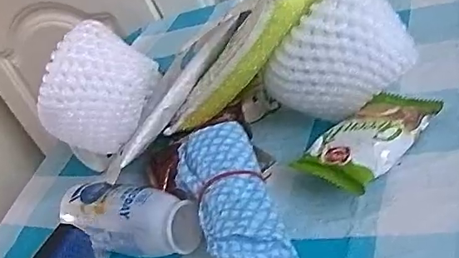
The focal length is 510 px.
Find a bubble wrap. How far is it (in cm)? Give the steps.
Position in the image: (348, 49)
Endpoints: (283, 104), (391, 7)
Span in pixels = √((391 − 283)² + (104 − 7)²) = 145 px
Actual span ≈ 8.7 cm
Distance from the camera = focal length × actual span ÷ span in pixels = 510 × 8.7 ÷ 145 = 30.6 cm
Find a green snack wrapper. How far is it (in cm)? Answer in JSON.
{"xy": [367, 143], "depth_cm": 27.0}
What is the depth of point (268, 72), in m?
0.311
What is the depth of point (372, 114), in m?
0.292
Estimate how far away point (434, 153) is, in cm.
28.0
